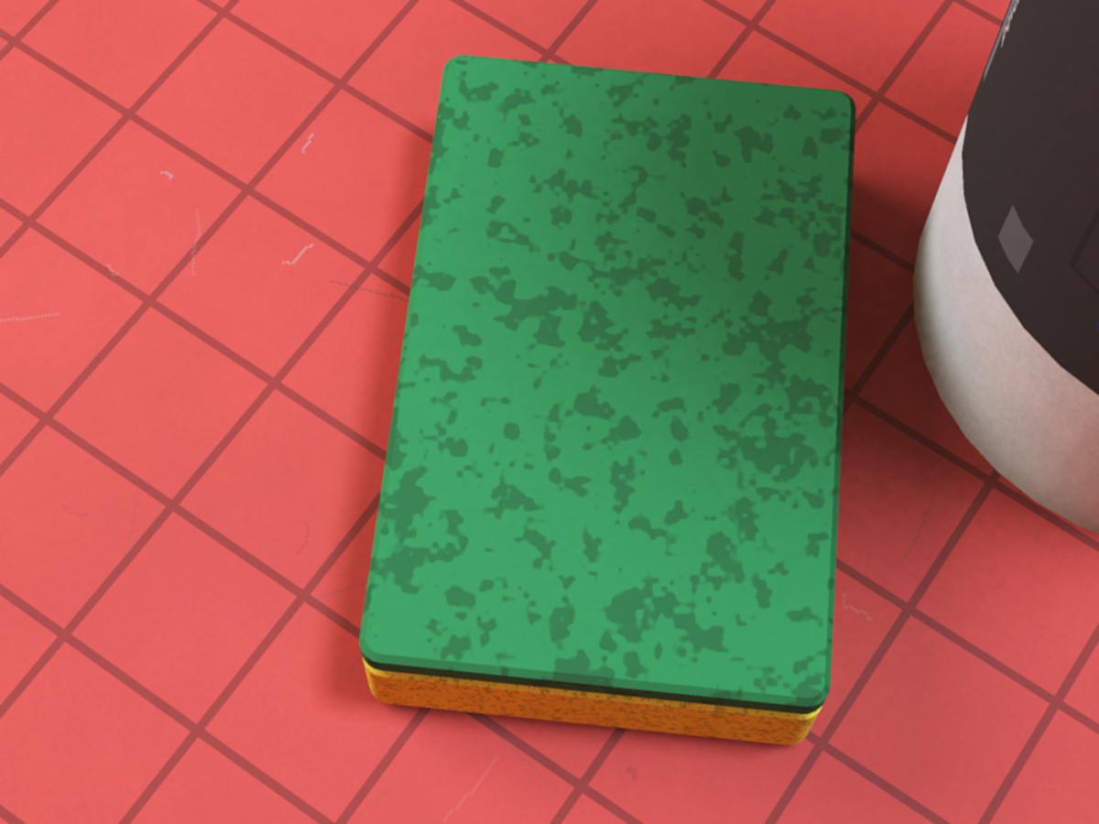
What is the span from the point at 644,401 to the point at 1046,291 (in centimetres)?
6.1

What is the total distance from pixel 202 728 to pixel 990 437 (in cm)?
13.2

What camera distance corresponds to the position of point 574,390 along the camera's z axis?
0.296 meters

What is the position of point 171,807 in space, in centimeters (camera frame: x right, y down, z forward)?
(-5.7, 5.9, 29.3)

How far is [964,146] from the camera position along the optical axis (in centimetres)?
29.4

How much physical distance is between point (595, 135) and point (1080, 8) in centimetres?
9.7

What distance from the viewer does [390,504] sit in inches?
11.33

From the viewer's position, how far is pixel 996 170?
0.903 ft

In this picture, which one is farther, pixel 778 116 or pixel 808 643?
pixel 778 116

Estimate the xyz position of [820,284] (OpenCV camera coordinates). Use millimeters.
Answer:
(42, -20, 304)

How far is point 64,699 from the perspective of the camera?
0.984ft

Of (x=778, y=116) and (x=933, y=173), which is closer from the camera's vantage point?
(x=778, y=116)

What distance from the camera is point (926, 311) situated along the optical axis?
0.321m

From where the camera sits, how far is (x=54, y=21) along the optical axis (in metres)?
0.351

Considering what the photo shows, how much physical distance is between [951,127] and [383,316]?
106 millimetres

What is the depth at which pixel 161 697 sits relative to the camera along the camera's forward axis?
0.300 metres

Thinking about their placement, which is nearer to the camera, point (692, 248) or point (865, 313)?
point (692, 248)
